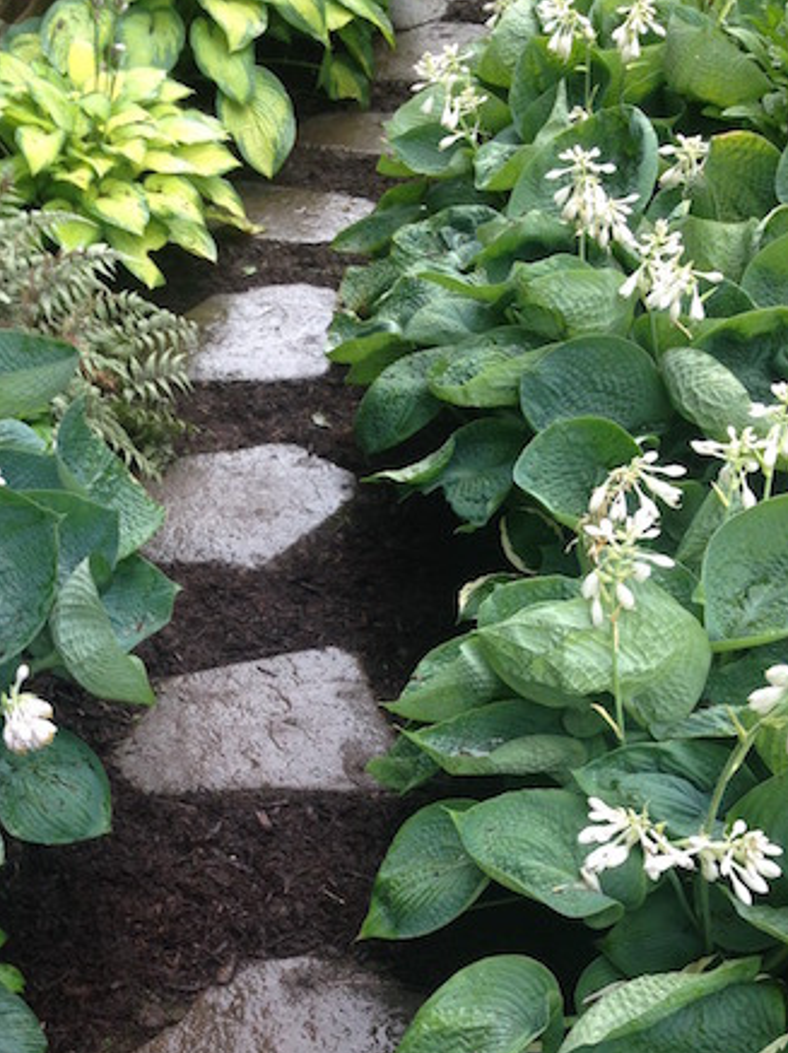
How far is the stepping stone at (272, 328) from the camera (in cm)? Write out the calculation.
Opposite edges: (192, 313), (333, 313)
True size ≈ 33.4 cm
Apparent size = 333 − 192 = 141 px
Focal length ≈ 1420 px
Distance from the camera = focal length × true size ÷ apparent size = 1420 × 33.4 ÷ 141 = 336.4 cm
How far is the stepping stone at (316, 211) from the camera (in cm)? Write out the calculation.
Opposite edges: (243, 200), (368, 213)
True size ≈ 34.4 cm
Apparent size = √((368 − 243)² + (213 − 200)²) = 126 px
Distance from the camera = focal length × true size ÷ apparent size = 1420 × 34.4 ÷ 126 = 387.7 cm
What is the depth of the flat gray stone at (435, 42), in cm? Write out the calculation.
Opposite edges: (386, 85), (478, 24)
True size ≈ 36.0 cm
Apparent size = √((478 − 386)² + (85 − 24)²) = 110 px
Distance from the camera = focal length × true size ÷ apparent size = 1420 × 36.0 ÷ 110 = 464.7 cm
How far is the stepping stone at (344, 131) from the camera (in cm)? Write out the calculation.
Opposite edges: (302, 126), (385, 138)
True size ≈ 25.1 cm
Apparent size = √((385 − 302)² + (138 − 126)²) = 84 px
Distance from the camera = focal length × true size ÷ apparent size = 1420 × 25.1 ÷ 84 = 424.3 cm
